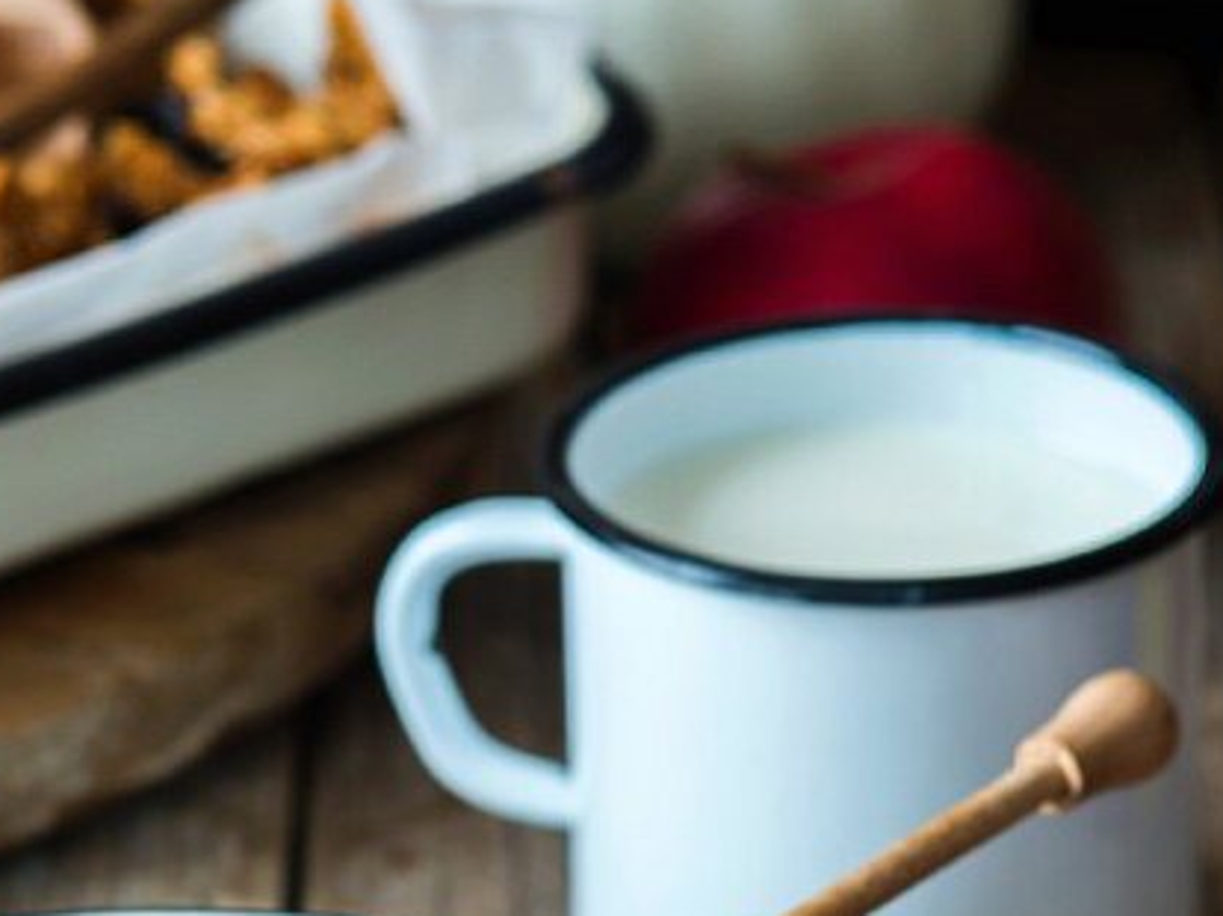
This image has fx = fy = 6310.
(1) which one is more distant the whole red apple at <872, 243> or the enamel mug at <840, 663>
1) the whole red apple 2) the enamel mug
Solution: 1)
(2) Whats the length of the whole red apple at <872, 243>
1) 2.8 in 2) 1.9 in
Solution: 1)
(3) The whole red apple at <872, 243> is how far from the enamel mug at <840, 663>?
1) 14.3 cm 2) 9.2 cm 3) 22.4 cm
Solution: 3)
